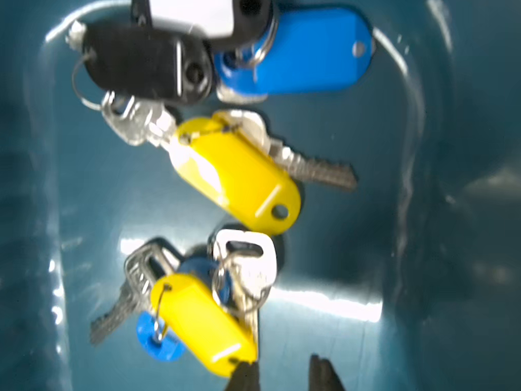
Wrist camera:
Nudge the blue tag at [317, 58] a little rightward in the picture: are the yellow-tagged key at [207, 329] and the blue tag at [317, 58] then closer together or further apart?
Further apart
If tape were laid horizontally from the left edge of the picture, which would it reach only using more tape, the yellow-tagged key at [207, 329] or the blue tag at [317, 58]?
The blue tag
